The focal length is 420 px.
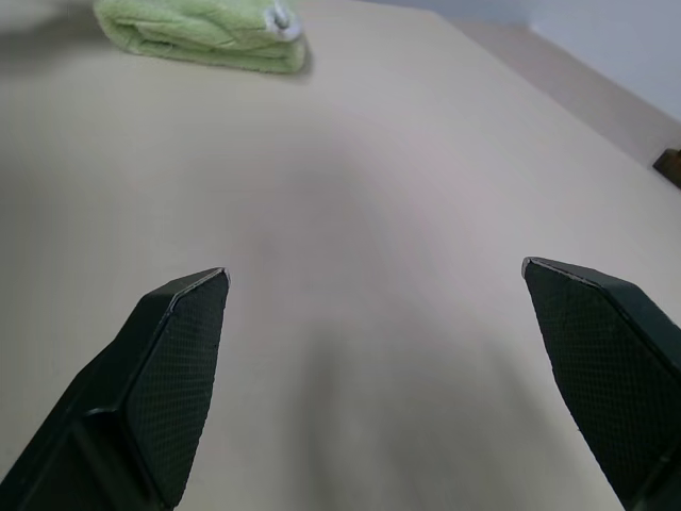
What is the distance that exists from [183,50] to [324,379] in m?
0.275

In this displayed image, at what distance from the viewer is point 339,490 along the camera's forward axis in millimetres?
141

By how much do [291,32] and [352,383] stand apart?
258 millimetres

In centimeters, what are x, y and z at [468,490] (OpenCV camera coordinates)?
(4.7, 8.2, 14.6)

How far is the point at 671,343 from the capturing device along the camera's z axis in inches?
2.44

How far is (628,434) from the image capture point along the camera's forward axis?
0.067 meters

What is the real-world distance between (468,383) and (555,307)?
0.094 meters

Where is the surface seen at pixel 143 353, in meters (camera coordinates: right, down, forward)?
(-0.029, 0.015, 0.063)

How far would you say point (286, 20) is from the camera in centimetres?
30.0

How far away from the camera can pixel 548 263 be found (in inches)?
3.68

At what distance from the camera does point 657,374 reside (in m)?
0.061

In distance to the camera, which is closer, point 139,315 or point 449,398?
point 139,315

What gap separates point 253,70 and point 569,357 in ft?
1.129

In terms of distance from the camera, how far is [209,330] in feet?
0.293

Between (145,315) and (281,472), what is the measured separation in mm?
96

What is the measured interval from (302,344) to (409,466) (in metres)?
0.061

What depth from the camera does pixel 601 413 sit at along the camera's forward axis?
0.239 ft

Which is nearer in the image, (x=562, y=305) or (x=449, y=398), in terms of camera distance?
(x=562, y=305)

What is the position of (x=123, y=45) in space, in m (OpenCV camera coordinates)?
(-0.154, -0.154, 0.304)

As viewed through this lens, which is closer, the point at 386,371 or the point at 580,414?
the point at 580,414

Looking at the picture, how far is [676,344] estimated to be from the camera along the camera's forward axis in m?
0.062
